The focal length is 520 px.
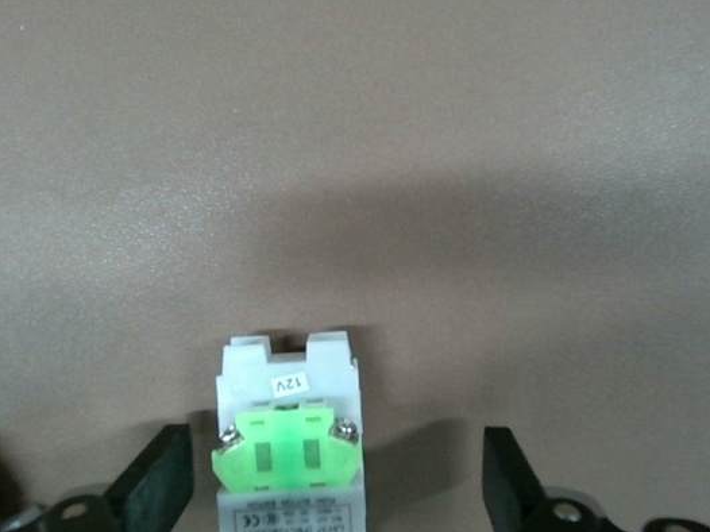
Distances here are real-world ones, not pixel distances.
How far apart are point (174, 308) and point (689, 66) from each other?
6.66 inches

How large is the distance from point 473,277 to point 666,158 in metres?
0.069

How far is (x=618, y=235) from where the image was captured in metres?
0.156

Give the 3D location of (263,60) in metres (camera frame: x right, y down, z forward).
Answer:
(-0.026, -0.059, 0.149)

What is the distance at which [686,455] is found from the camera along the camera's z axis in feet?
0.530

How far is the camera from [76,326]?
153 mm

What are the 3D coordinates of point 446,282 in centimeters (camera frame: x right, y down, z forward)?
(2.7, 0.5, 15.5)

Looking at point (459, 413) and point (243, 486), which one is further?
point (459, 413)

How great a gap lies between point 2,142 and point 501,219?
0.145 metres

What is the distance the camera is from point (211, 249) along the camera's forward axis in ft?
0.501

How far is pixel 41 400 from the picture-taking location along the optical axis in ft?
0.507

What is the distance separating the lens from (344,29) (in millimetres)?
149

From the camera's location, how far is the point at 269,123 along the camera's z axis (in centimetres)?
15.0

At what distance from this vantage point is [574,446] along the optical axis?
0.526 feet

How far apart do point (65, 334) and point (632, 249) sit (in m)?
0.170

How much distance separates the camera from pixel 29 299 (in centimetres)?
15.2

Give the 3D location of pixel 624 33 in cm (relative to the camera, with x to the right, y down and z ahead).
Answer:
(8.0, -6.9, 15.1)

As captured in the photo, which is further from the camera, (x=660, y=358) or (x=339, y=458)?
(x=660, y=358)

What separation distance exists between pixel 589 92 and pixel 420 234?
66 millimetres

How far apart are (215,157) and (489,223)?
82 mm
